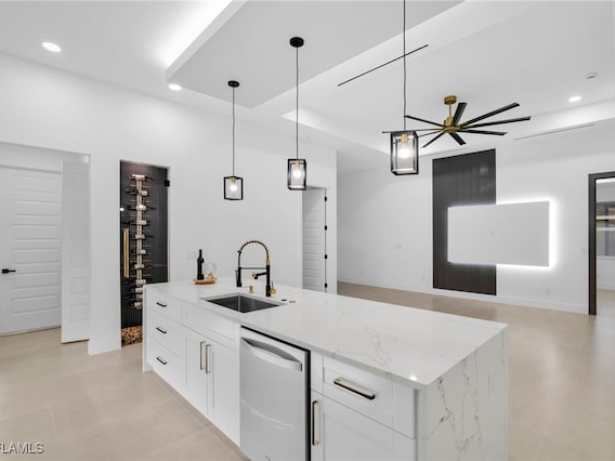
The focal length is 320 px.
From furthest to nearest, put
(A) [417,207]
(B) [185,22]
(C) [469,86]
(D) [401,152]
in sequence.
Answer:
(A) [417,207] → (C) [469,86] → (B) [185,22] → (D) [401,152]

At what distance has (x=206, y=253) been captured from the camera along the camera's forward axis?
4.60m

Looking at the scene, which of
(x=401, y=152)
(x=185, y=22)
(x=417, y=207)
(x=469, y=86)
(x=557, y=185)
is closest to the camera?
(x=401, y=152)

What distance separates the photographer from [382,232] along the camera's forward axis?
800 centimetres

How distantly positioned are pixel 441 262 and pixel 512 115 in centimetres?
317

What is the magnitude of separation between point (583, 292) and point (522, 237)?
4.11 ft

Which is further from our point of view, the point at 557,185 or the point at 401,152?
the point at 557,185

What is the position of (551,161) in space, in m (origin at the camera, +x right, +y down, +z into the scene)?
(4.33, -1.22, 5.56)

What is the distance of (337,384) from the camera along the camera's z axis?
1.32 m

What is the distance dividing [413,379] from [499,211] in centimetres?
602

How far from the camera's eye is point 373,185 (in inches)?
324

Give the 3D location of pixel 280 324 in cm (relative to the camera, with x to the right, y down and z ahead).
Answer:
(-14, 52, 177)

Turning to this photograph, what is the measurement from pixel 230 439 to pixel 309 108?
4503 millimetres

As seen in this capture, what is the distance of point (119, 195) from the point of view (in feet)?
12.9

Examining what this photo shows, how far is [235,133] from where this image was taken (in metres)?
5.01

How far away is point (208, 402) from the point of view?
218 centimetres

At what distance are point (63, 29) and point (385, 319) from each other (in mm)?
3660

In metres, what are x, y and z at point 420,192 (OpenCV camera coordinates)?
(2.61, -0.88, 7.29)

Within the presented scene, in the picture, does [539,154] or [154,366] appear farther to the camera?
[539,154]

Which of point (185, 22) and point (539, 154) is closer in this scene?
point (185, 22)

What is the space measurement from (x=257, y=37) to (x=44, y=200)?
399 cm

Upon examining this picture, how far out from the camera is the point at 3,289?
13.8ft

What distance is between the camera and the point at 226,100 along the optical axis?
3.74 metres
